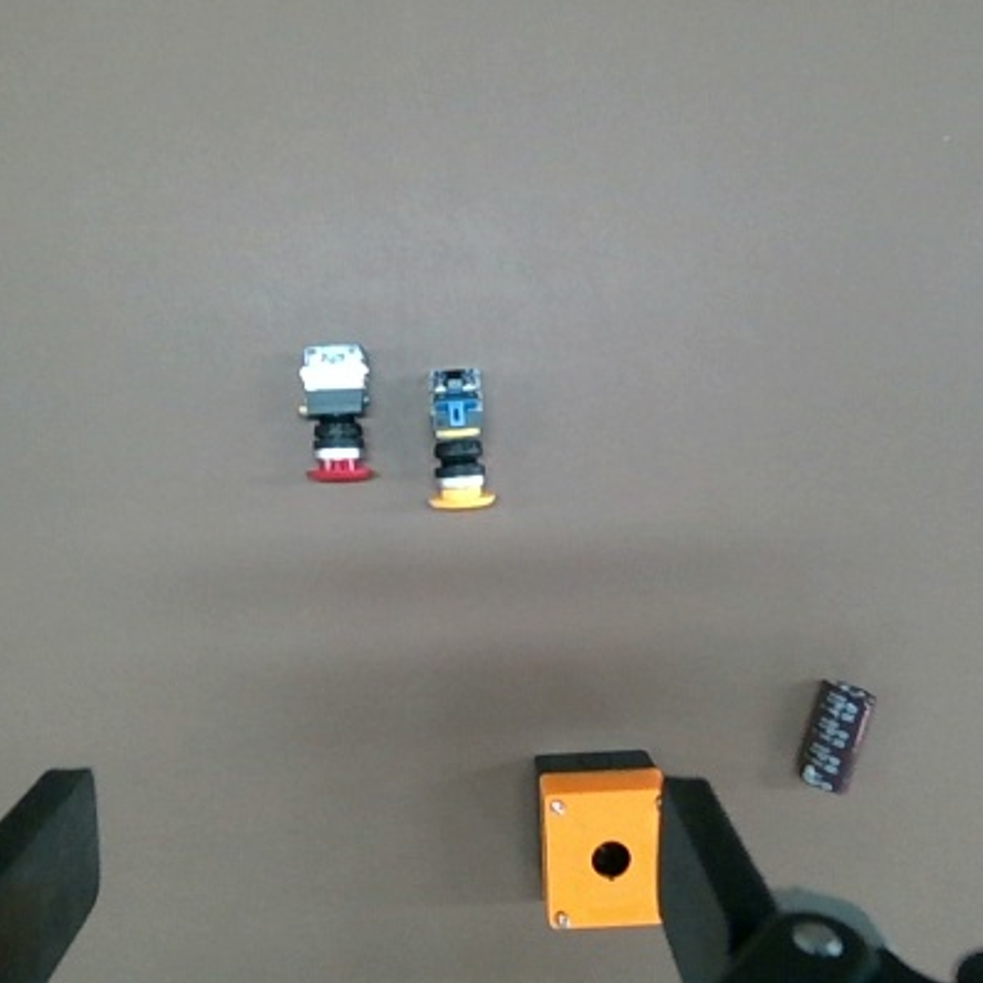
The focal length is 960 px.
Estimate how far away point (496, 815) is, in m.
0.594
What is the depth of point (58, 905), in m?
0.136
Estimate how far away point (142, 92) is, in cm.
56.5
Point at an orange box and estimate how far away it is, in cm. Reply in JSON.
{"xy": [600, 813], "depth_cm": 53.2}
